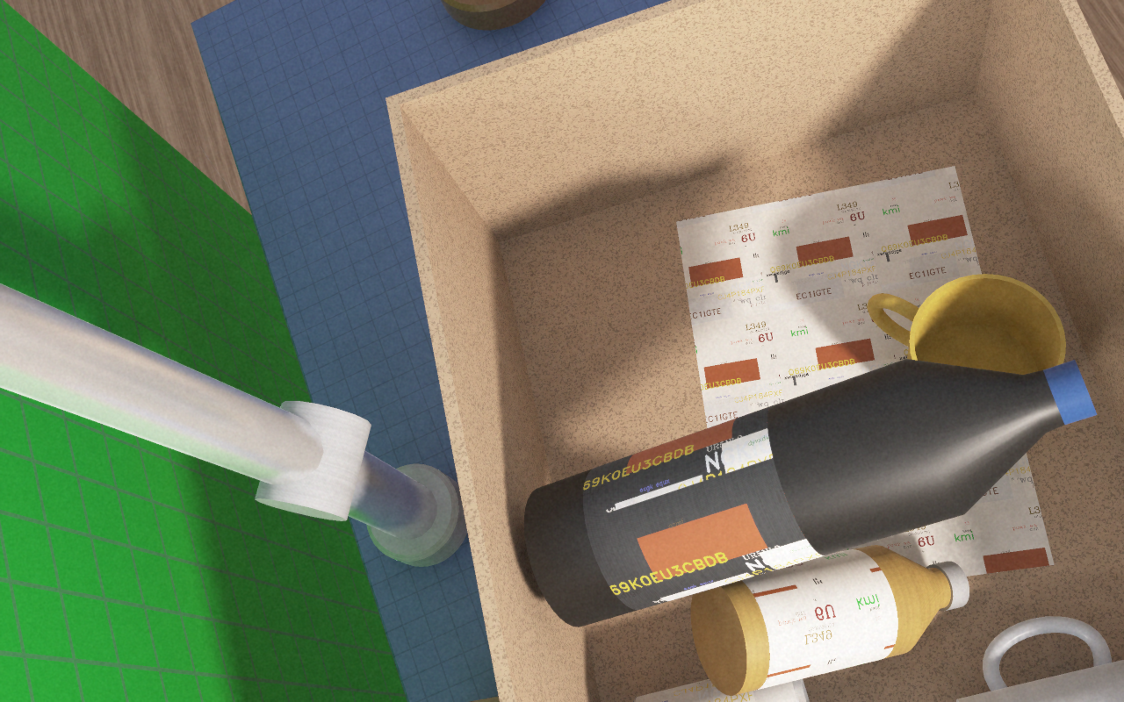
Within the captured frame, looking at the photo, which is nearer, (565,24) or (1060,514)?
(1060,514)

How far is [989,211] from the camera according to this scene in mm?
834

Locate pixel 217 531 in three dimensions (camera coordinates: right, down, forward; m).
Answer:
(-0.279, 0.146, 0.929)

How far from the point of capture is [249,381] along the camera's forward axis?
114.6 cm

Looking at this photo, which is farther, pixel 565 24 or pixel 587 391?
pixel 565 24

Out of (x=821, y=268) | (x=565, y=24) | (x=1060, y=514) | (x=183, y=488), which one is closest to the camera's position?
(x=1060, y=514)

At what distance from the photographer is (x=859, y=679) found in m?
0.755

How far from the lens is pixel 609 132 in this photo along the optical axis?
80.7cm

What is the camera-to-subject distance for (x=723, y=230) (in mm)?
879

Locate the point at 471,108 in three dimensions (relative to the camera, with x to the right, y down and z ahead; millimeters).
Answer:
(-59, -158, 744)

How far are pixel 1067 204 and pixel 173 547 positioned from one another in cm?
66.5

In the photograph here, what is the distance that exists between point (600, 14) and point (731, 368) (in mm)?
338

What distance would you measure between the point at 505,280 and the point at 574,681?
12.60 inches

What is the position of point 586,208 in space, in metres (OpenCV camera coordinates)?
(0.019, -0.112, 0.902)

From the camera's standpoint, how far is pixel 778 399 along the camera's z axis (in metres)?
0.827

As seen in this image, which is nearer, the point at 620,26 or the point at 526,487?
the point at 620,26

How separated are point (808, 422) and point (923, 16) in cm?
31.9

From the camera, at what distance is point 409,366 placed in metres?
0.911

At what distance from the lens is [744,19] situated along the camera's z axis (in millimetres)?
720

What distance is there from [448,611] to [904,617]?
32.8 centimetres

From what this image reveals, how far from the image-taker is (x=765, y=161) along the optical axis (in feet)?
2.918

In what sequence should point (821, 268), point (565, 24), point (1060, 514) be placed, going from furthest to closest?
1. point (565, 24)
2. point (821, 268)
3. point (1060, 514)

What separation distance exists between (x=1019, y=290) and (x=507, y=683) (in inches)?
15.90
